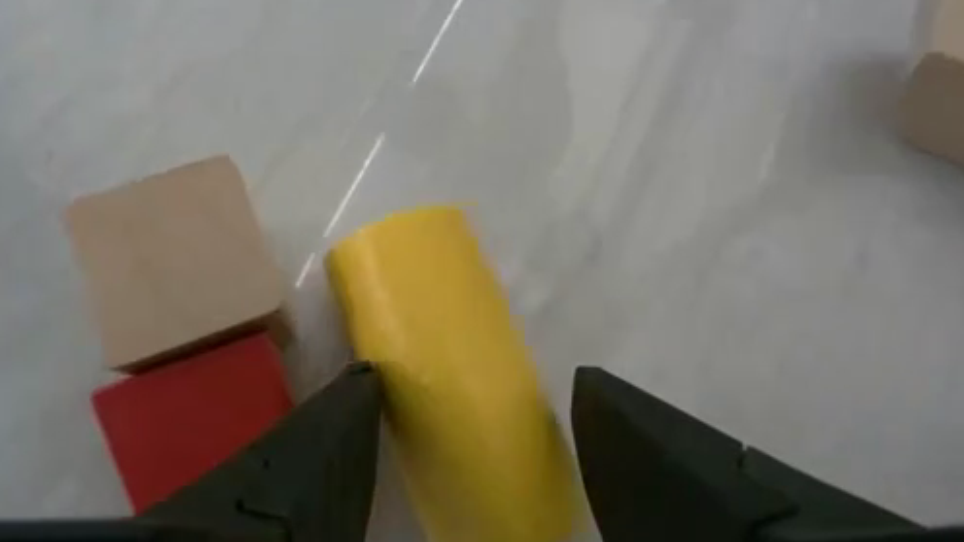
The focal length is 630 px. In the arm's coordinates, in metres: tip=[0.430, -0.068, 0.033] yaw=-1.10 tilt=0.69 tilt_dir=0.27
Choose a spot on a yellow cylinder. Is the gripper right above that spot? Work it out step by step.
Yellow cylinder: at (447, 410)
Where the gripper would land: (479, 391)
Offset right in the picture ≈ -0.007 m
Offset up in the picture ≈ -0.004 m
Picture right, in the arm's axes = (cos(yaw), sin(yaw)) = (cos(-1.10), sin(-1.10)) = (0.454, -0.891)
Picture up, in the arm's axes = (-sin(yaw), cos(yaw)) = (0.891, 0.454)
Move = offset right × picture right + offset up × picture up = -0.007 × (0.454, -0.891) + (-0.004) × (0.891, 0.454) = (-0.007, 0.004) m
Target = tip + move = (0.430, -0.068) + (-0.007, 0.004) = (0.423, -0.064) m
Length of the move = √((-0.007)² + 0.004²) = 0.008 m
Lined up (within 0.02 m)? 0.008 < 0.02, so yes
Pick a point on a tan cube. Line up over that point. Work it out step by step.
Tan cube: at (173, 286)
Where the gripper would land: (479, 391)
Offset right in the picture ≈ -0.051 m
Offset up in the picture ≈ 0.014 m
Picture right, in the arm's axes = (cos(yaw), sin(yaw)) = (cos(-1.10), sin(-1.10)) = (0.454, -0.891)
Picture up, in the arm's axes = (-sin(yaw), cos(yaw)) = (0.891, 0.454)
Move = offset right × picture right + offset up × picture up = -0.051 × (0.454, -0.891) + 0.014 × (0.891, 0.454) = (-0.011, 0.052) m
Target = tip + move = (0.430, -0.068) + (-0.011, 0.052) = (0.419, -0.016) m
Length of the move = √((-0.011)² + 0.052²) = 0.053 m
Lined up before moving (within 0.02 m)? 0.053 ≥ 0.02, so no
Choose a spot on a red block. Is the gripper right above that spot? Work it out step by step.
Red block: at (193, 420)
Where the gripper would land: (479, 391)
Offset right in the picture ≈ -0.047 m
Offset up in the picture ≈ -0.006 m
Picture right, in the arm's axes = (cos(yaw), sin(yaw)) = (cos(-1.10), sin(-1.10)) = (0.454, -0.891)
Picture up, in the arm's axes = (-sin(yaw), cos(yaw)) = (0.891, 0.454)
Move = offset right × picture right + offset up × picture up = -0.047 × (0.454, -0.891) + (-0.006) × (0.891, 0.454) = (-0.027, 0.039) m
Target = tip + move = (0.430, -0.068) + (-0.027, 0.039) = (0.403, -0.029) m
Length of the move = √((-0.027)² + 0.039²) = 0.047 m
Lined up (within 0.02 m)? 0.047 ≥ 0.02, so no
